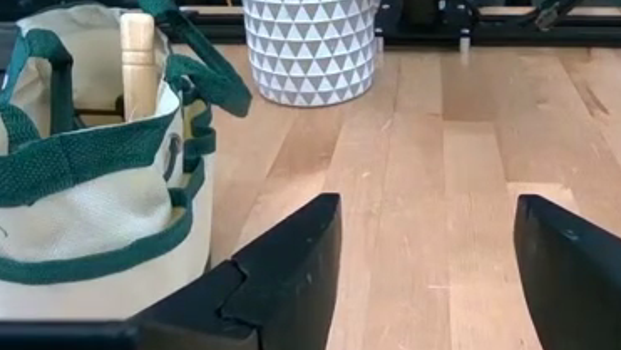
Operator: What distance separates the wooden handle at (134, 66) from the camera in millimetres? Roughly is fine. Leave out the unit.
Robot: 264
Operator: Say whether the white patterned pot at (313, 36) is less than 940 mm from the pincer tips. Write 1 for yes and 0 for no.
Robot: 1
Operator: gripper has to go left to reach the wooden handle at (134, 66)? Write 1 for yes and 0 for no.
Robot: 1
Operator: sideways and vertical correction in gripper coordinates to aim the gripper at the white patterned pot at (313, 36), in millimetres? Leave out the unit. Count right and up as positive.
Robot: (-71, -43)
